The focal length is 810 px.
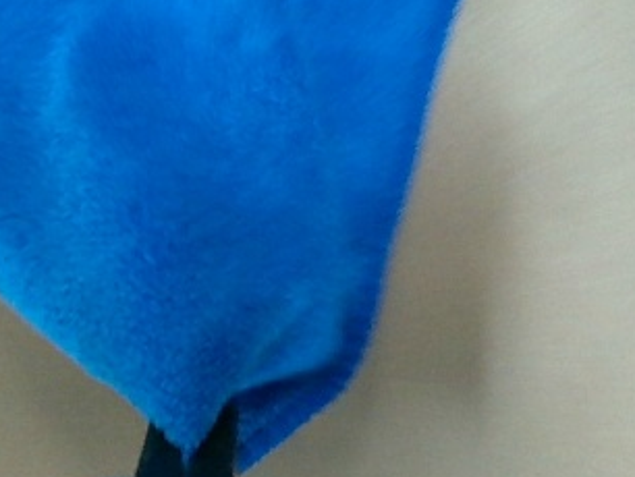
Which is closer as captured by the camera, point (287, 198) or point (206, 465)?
point (206, 465)

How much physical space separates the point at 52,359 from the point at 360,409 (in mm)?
85

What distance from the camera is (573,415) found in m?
0.207

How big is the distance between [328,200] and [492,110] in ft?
0.152

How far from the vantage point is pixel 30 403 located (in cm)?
22.4

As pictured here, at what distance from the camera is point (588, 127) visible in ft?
0.642

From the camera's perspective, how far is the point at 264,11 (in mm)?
188

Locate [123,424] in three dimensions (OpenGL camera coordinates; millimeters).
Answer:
(-53, -51, -222)

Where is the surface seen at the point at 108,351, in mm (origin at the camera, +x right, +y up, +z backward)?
(-41, -22, -159)

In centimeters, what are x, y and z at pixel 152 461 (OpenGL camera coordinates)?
(-2.8, -3.7, -13.8)

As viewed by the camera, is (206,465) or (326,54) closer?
(206,465)

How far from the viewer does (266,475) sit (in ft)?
0.720

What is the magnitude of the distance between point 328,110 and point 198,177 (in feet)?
0.120

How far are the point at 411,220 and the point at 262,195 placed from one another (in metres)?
0.043

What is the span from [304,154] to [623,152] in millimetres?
76

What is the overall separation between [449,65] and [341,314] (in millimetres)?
66

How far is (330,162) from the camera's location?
0.192m

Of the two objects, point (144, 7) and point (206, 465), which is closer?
point (206, 465)

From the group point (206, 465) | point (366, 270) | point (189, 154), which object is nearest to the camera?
point (206, 465)

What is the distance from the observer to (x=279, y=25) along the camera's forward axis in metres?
0.189

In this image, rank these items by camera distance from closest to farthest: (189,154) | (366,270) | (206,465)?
1. (206,465)
2. (189,154)
3. (366,270)

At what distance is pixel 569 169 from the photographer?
0.198 m

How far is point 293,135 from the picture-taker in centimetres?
18.8
